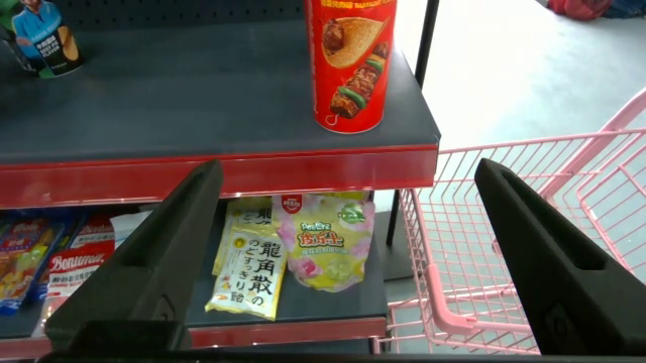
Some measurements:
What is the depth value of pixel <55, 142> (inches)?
11.6 in
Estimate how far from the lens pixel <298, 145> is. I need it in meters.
0.288 m
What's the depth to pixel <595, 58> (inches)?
87.7 in
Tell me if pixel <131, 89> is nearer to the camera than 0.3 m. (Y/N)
N
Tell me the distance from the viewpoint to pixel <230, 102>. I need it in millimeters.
336 mm
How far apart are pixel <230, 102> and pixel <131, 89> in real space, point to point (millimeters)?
122 mm
